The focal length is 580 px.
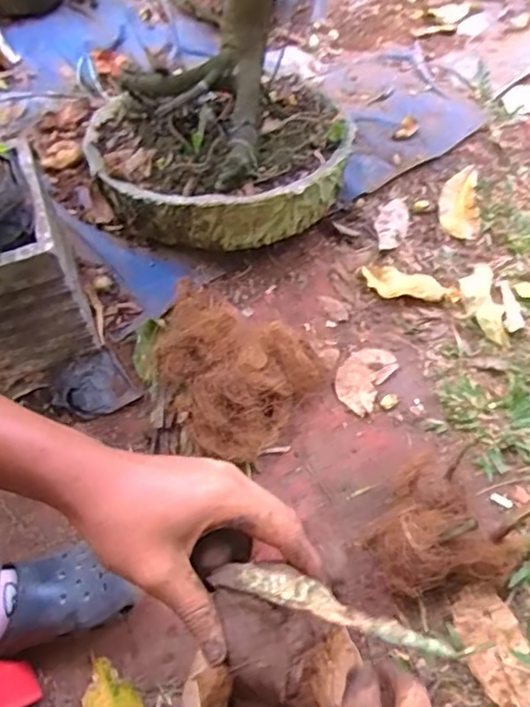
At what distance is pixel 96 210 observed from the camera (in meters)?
1.00

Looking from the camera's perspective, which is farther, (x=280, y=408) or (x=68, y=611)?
(x=280, y=408)

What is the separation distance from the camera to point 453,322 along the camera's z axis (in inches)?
37.18

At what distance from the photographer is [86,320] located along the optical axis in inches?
31.03

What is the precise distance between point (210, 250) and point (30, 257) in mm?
315

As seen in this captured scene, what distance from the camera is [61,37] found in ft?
4.36

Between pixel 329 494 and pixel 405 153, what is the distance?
26.86 inches

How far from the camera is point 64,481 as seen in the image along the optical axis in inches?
12.62

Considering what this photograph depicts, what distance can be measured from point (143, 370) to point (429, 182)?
2.136ft

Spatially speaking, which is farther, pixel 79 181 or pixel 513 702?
pixel 79 181

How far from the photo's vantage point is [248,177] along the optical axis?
85.8 centimetres

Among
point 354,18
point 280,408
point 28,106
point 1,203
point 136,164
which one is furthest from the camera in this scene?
point 354,18

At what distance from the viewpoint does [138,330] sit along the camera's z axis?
865 mm

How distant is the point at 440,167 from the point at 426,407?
1.671 ft

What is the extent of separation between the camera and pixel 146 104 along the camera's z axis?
0.95 metres

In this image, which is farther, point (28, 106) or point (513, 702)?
point (28, 106)

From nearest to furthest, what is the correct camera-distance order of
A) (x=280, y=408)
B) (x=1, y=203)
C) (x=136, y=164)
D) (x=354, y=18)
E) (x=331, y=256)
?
(x=1, y=203) < (x=280, y=408) < (x=136, y=164) < (x=331, y=256) < (x=354, y=18)

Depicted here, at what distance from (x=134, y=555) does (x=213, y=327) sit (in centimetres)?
51.0

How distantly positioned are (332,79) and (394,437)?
84.5cm

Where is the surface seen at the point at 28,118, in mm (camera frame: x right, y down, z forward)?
(-476, -472, 1155)

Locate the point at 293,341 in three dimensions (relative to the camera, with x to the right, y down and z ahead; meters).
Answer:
(0.038, -0.016, 0.794)

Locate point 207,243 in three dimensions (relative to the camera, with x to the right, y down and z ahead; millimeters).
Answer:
(-90, -170, 897)

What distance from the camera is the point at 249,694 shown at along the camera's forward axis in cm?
59.5
